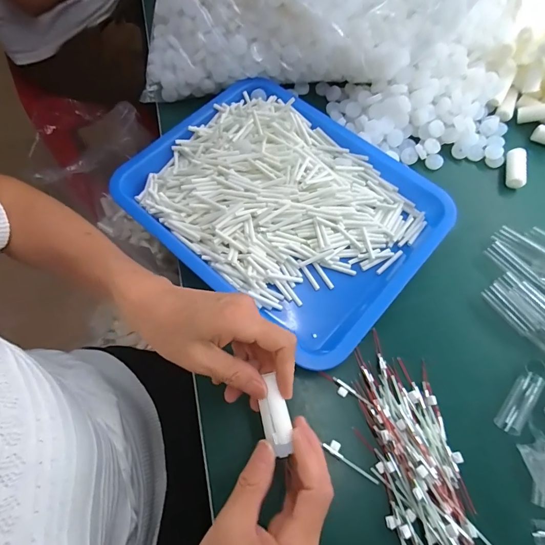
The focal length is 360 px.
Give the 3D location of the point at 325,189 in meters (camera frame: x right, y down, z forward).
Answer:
(0.060, -0.094, 0.404)

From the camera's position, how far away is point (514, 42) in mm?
444

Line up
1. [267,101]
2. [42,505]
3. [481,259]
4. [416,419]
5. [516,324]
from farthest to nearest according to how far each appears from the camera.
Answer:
[267,101] > [481,259] > [516,324] > [416,419] > [42,505]

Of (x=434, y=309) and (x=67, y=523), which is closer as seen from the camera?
(x=67, y=523)

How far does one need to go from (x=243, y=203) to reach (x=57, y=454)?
0.276m

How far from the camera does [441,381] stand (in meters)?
0.371

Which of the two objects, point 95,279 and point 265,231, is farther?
point 265,231

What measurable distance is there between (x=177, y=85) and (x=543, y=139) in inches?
19.42

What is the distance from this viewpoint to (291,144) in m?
0.431

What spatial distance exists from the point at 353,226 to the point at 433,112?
197 millimetres

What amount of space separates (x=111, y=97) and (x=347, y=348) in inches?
35.47

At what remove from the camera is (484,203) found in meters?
0.451

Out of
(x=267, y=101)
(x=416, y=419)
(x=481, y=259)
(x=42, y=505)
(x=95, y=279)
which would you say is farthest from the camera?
(x=267, y=101)

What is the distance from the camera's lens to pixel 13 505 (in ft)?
0.698

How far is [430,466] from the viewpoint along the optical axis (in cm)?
30.2

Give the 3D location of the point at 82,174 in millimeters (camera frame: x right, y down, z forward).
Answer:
(-428, -220, 799)

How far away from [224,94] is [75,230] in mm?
275

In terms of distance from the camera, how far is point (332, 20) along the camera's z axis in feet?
1.381

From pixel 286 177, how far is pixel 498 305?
0.877 feet

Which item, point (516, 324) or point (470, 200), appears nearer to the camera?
point (516, 324)

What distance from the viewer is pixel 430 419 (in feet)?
1.082

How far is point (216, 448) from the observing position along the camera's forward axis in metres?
0.376

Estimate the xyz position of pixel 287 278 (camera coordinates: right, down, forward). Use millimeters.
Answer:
(16, 6, 381)
